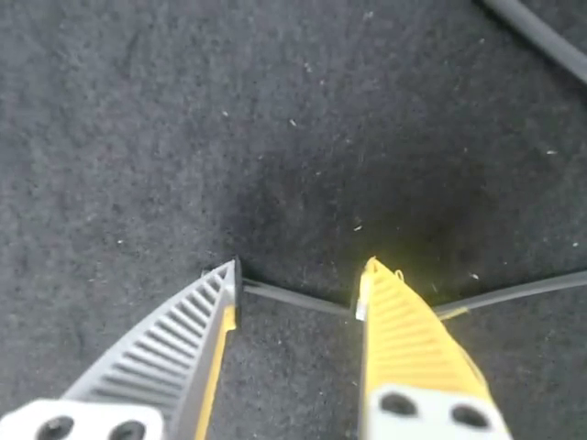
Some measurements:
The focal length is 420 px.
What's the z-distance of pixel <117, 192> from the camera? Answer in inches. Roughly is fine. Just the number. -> 5
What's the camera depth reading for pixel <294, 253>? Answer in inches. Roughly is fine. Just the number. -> 5
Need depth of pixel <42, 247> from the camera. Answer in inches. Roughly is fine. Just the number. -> 5
